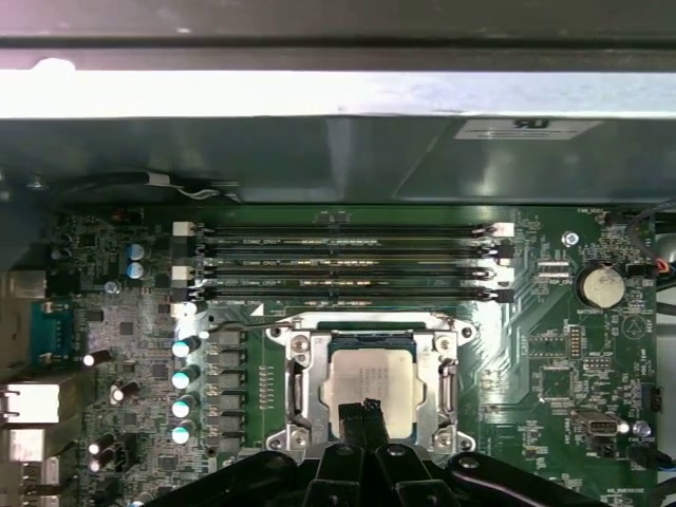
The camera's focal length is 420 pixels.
**Question:** Packing a shelf left to right in the order shown in the photo, does the black-framed motherboard socket go in before or after the round silver coin battery located at (599, 283)?
**Answer:** before

**Question:** Which side of the round silver coin battery located at (599, 283), right or left in the image, would need padding to protect it from a sideways knock against the black-framed motherboard socket?
**Answer:** left

**Question:** When handing tools across in bottom-to-top image order, which of the black-framed motherboard socket or the round silver coin battery located at (599, 283) passes over first?
**Answer:** the black-framed motherboard socket

